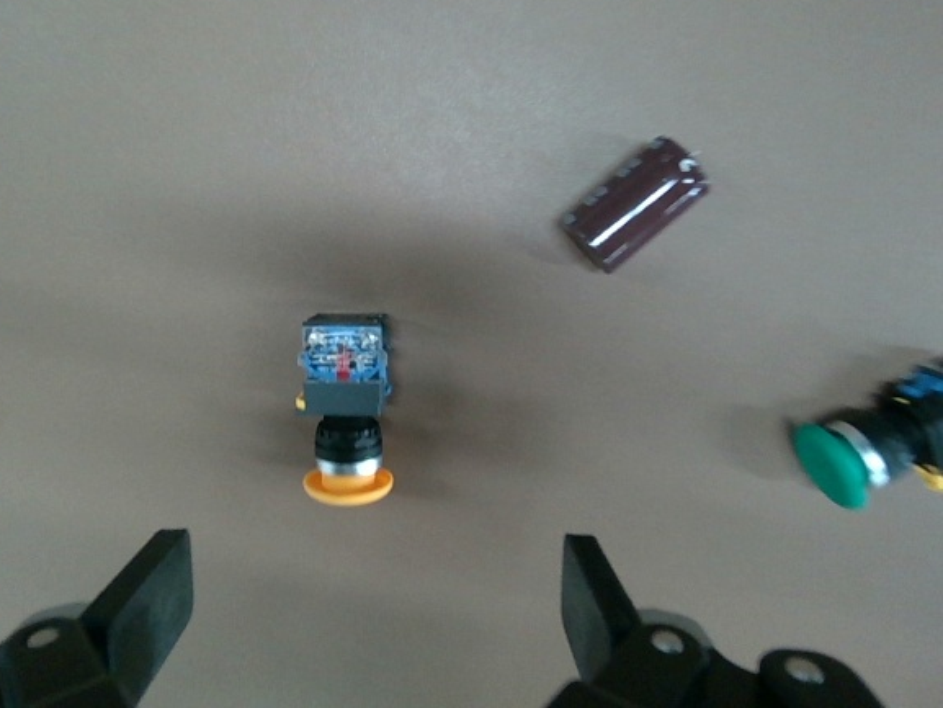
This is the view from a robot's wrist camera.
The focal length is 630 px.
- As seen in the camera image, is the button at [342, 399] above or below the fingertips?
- Above
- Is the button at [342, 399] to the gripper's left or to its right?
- Left
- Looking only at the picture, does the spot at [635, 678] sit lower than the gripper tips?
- Yes
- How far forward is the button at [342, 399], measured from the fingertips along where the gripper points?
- Approx. 0.103 meters
